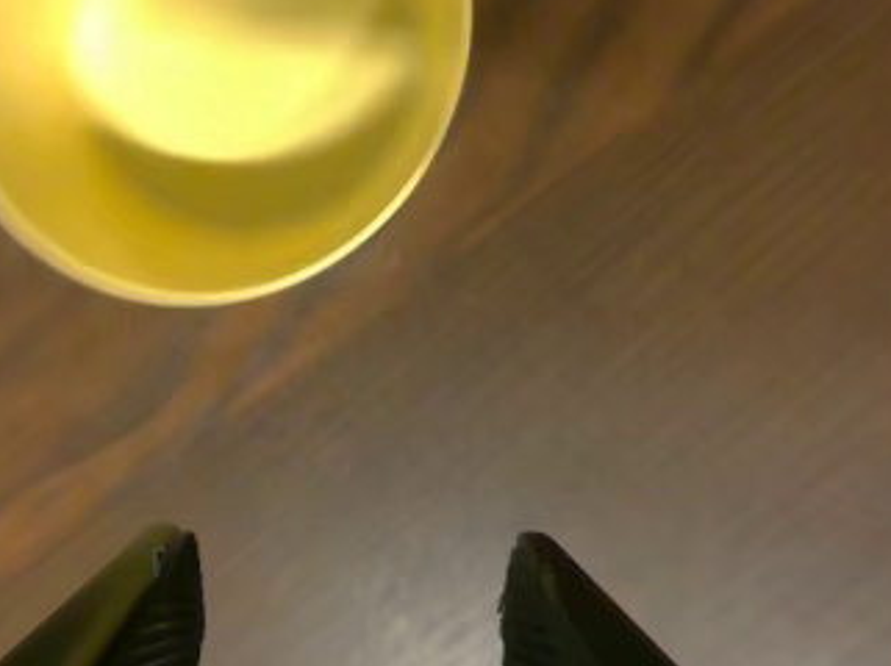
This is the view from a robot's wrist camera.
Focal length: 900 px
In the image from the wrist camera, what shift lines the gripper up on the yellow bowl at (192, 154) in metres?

left 0.040m, up 0.002m

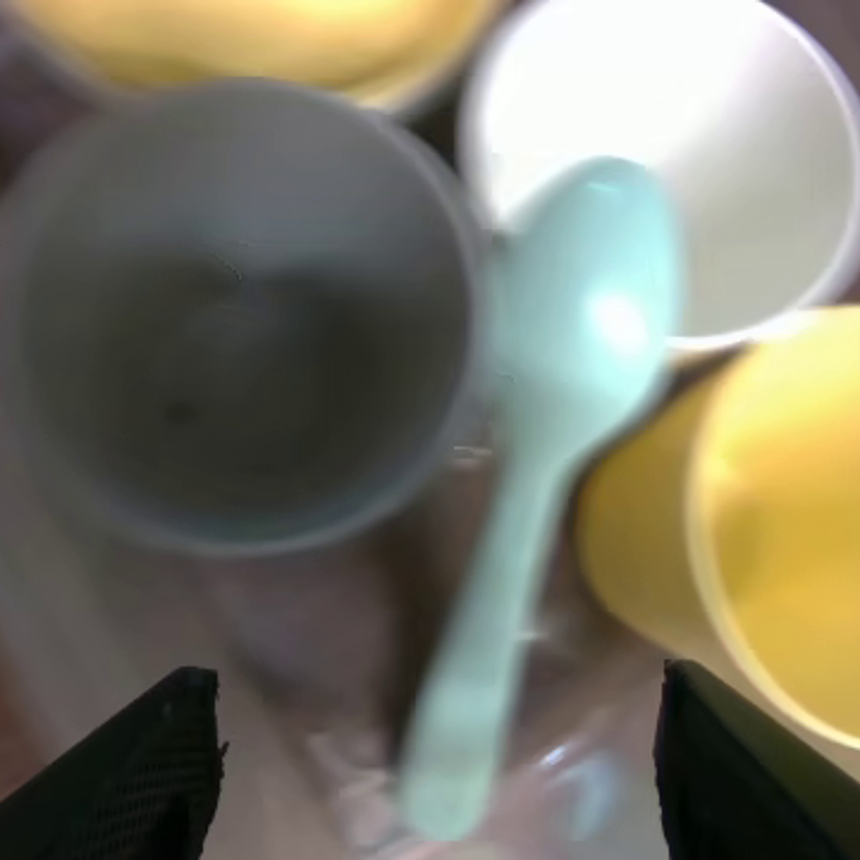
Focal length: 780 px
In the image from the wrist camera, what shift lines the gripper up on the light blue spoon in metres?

right 0.028m, up 0.040m

